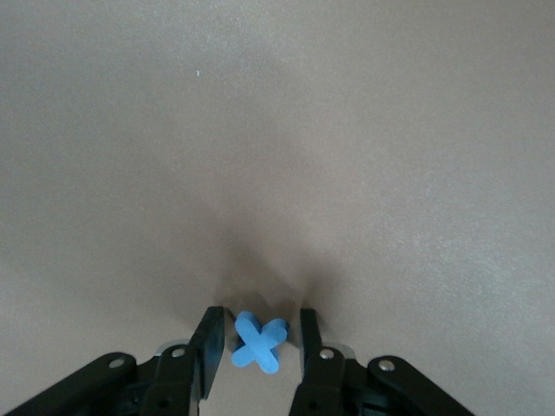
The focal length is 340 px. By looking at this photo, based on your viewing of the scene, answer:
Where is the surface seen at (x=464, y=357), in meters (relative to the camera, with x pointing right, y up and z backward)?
(0.083, -0.066, -0.150)

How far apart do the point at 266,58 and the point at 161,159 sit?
6.2 centimetres

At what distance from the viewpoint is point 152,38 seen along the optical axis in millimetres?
140

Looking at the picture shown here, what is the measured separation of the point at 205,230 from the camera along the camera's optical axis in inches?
5.92

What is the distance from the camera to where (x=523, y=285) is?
0.471 feet

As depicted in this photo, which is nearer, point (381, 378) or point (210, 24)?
point (381, 378)

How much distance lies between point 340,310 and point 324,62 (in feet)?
0.35

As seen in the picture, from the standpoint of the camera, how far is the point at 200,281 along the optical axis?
15.4 cm

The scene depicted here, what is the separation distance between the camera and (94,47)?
142mm

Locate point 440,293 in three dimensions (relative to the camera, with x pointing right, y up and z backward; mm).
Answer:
(70, -36, -147)

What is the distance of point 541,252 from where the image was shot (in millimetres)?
141

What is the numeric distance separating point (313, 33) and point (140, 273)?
0.13 metres

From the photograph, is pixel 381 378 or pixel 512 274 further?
pixel 512 274

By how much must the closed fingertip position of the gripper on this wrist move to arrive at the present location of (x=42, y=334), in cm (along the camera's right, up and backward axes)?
(-10.7, 0.1, 0.0)

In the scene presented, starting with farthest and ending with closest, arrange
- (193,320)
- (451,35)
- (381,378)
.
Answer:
(193,320)
(451,35)
(381,378)

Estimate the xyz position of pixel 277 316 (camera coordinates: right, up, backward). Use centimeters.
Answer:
(-0.1, -4.8, -15.4)

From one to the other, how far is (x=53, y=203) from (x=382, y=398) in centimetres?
15.8

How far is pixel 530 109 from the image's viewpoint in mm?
133

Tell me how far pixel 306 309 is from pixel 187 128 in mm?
96

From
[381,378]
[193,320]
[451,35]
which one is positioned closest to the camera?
[381,378]

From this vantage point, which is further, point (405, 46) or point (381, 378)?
point (405, 46)

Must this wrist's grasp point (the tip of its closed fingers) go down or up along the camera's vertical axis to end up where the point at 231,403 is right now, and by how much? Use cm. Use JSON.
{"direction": "down", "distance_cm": 3.1}

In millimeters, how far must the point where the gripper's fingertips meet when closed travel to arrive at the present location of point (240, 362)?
16

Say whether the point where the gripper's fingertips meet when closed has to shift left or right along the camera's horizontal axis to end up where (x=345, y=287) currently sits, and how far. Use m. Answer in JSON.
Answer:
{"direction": "right", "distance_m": 0.039}

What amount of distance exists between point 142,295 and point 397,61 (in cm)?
15.2

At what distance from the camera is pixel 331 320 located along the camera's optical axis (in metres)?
0.15

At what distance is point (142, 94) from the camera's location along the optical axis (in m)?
0.14
